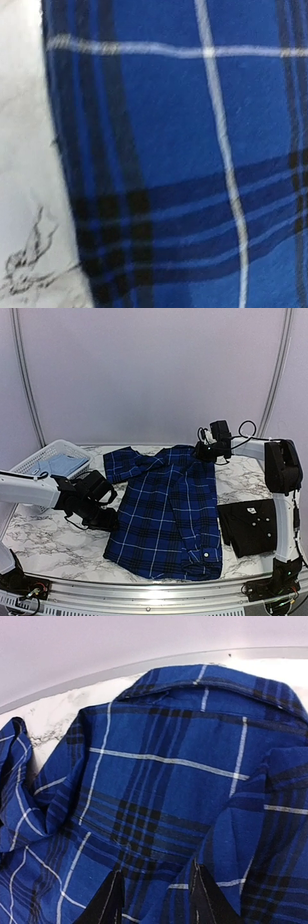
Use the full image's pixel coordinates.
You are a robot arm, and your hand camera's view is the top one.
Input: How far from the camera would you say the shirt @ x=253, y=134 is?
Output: 128 millimetres.
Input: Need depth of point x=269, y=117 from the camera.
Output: 130 millimetres.
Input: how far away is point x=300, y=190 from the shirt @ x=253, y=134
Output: 36 millimetres.
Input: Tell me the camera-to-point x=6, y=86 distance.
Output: 104 millimetres.
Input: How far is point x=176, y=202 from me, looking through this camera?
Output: 120 millimetres.
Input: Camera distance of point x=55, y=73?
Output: 107 millimetres.
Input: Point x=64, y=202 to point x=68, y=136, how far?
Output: 23 millimetres.
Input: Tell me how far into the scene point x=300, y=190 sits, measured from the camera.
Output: 139 millimetres.
